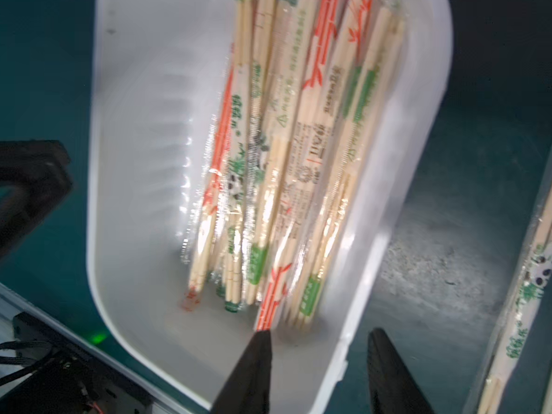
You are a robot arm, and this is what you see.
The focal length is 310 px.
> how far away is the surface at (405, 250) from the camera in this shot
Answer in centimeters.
~18.4 cm
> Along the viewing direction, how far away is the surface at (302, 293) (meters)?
~0.215 m
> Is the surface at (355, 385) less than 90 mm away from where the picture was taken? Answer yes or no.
no
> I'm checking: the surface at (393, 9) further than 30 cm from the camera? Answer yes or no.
no
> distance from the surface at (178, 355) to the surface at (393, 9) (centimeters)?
~22.6 cm
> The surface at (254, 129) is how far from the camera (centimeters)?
~19.4 cm
